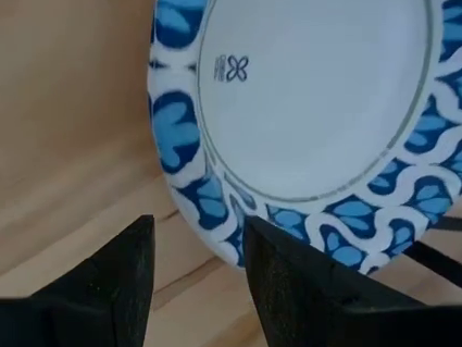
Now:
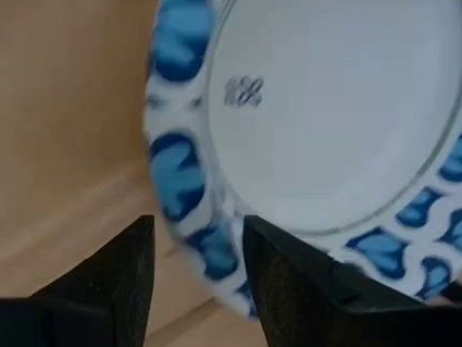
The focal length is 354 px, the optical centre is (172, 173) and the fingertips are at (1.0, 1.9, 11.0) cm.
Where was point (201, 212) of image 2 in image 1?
[195, 167]
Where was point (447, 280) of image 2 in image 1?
[411, 239]
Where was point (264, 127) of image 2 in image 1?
[249, 101]
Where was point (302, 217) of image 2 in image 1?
[286, 185]
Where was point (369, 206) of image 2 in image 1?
[343, 176]
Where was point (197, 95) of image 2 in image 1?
[193, 60]
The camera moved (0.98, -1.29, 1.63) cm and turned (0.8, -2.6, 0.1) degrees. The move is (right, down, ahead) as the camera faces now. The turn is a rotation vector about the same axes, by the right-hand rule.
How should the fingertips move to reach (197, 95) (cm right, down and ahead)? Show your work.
In image 1: (193, 60)
Lens distortion: small
Without the rotation = (193, 60) rotated by (-0.8, 2.6, -0.1) degrees = (209, 65)
Parallax in y = 65 - 95 = -30 px
Pixels from centre = 65 - 173 = -108 px
Depth = (focal length · move down - pixels from centre · move ahead) / parallax = (354 · (-1.29) - (-108) · 1.63) / (-30) = (-456.66 - (-176.04)) / (-30) = -280.62 / (-30) = 9.4 cm
Right of the camera = (x - centre x) · depth / focal length = (197 - 172) · 9.4 / 354 = 0.7 cm
Down from the camera = (y - centre y) · depth / focal length = (95 - 173) · 9.4 / 354 = -2.1 cm
From the fingertips = (right, down, depth) - fingertips = (0.7, -2.1, 9.4) - (1.0, 1.9, 11.0) = (-0.3, -4.0, -1.6) cm
If I closed now, would that point be between the fingertips? no
